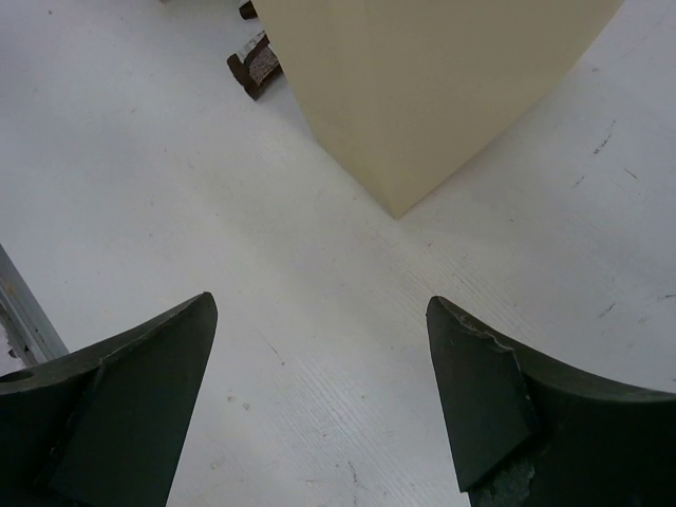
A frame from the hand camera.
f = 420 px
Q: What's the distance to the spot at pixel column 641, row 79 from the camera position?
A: approx. 33.7 cm
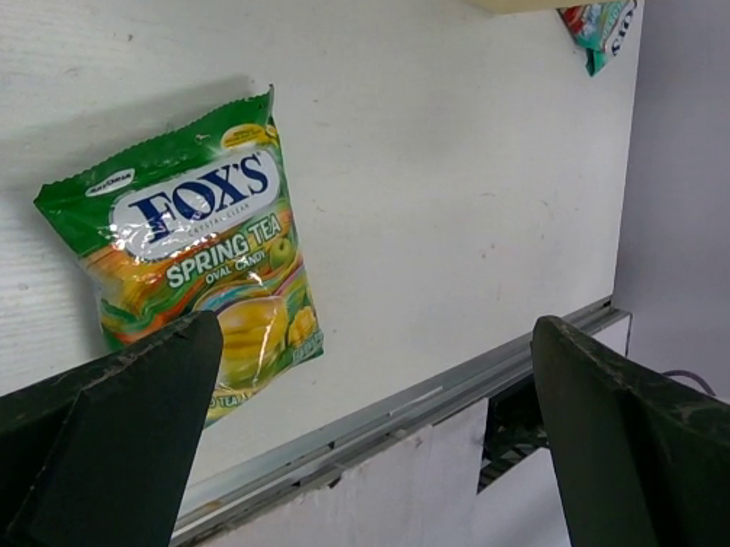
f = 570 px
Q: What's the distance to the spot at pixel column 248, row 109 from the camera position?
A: approx. 29.2 cm
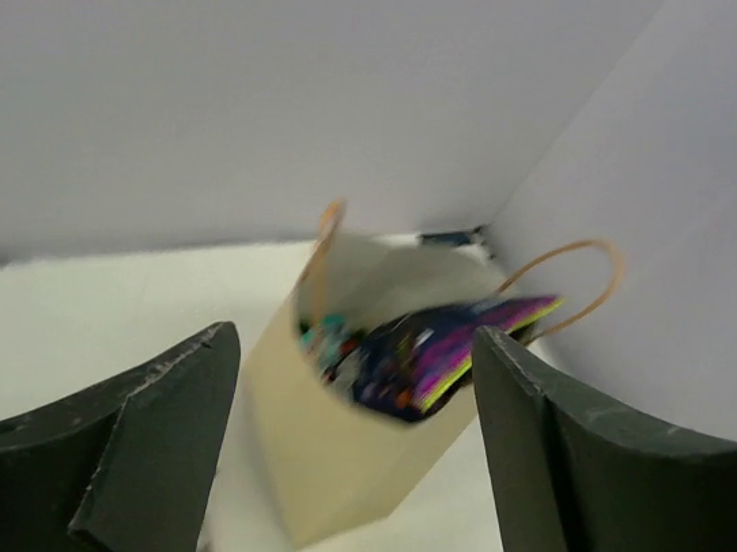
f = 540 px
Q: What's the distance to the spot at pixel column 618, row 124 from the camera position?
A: approx. 74.4 cm
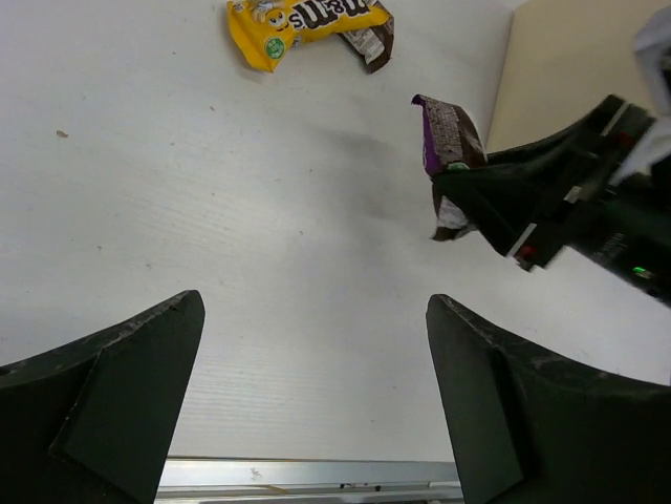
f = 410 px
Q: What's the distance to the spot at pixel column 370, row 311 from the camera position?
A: approx. 38.5 cm
